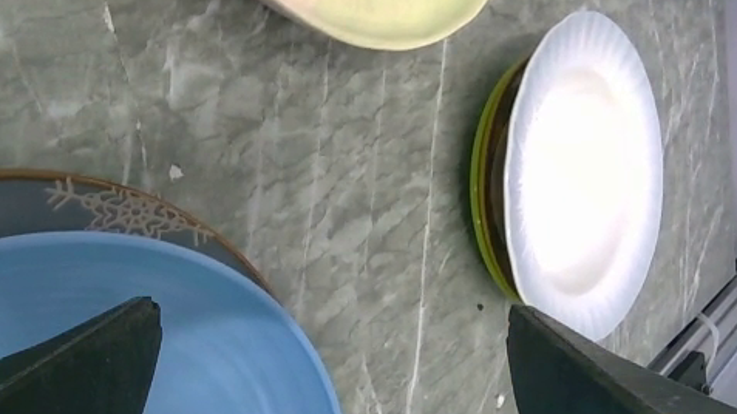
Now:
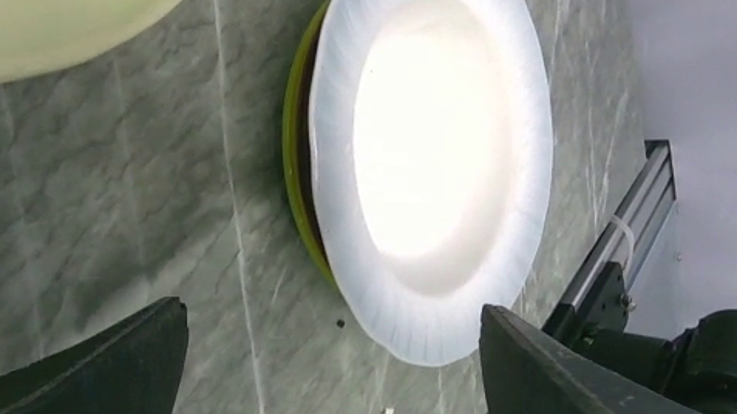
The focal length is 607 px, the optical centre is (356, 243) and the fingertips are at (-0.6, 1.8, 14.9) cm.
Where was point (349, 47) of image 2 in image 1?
[538, 86]
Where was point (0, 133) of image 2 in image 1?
[319, 96]
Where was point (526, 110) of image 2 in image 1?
[644, 176]
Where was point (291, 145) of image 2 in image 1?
[480, 154]
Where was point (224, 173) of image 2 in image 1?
[428, 165]
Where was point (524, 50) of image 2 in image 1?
[648, 131]
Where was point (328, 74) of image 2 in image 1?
[525, 99]
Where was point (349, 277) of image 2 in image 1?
[521, 256]
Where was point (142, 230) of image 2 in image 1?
[376, 185]
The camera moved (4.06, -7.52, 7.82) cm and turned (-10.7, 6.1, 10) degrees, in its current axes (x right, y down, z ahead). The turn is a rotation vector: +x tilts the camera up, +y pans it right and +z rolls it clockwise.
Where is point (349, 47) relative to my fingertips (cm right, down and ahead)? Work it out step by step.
Same point in image 1: (538, 86)
Lens distortion: small
Corrected for the turn = (538, 86) rotated by (10.7, -6.1, -10) degrees = (439, -63)
Shift in y = -63 − 47 = -110 px
Pixels from centre = -63 − 243 = -306 px
Depth = (focal length × move down − pixels from centre × move ahead) ÷ shift = (607 × (-7.52) − (-306) × 7.82) ÷ (-110) = (-4564.64 − (-2392.92)) ÷ (-110) = -2171.72 ÷ (-110) = 19.7 cm
Right of the camera = (x − centre x) × depth ÷ focal length = (349 − 356) × 19.7 ÷ 607 = -0.2 cm
Down from the camera = (y − centre y) × depth ÷ focal length = (47 − 243) × 19.7 ÷ 607 = -6.4 cm
Offset = (right, down, depth) − fingertips = (-0.2, -6.4, 19.7) − (-0.6, 1.8, 14.9) = (0.4, -8.2, 4.8) cm
Would the fingertips close on that exact spot? no
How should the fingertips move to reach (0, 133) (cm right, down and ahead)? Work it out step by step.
Same point in image 1: (319, 96)
Lens distortion: small
Corrected for the turn = (319, 96) rotated by (10.7, -6.1, -10) degrees = (211, -18)
Shift in x = 211 − 0 = 211 px
Pixels from centre = 211 − 356 = -145 px
Depth = (focal length × move right − pixels from centre × move ahead) ÷ shift = (607 × 4.06 − (-145) × 7.82) ÷ 211 = (2464.42 − (-1133.9)) ÷ 211 = 3598.32 ÷ 211 = 17.1 cm
Right of the camera = (x − centre x) × depth ÷ focal length = (0 − 356) × 17.1 ÷ 607 = -10.0 cm
Down from the camera = (y − centre y) × depth ÷ focal length = (133 − 243) × 17.1 ÷ 607 = -3.1 cm
Offset = (right, down, depth) − fingertips = (-10.0, -3.1, 17.1) − (-0.6, 1.8, 14.9) = (-9.4, -4.9, 2.2) cm
Would the fingertips close on that exact spot? no
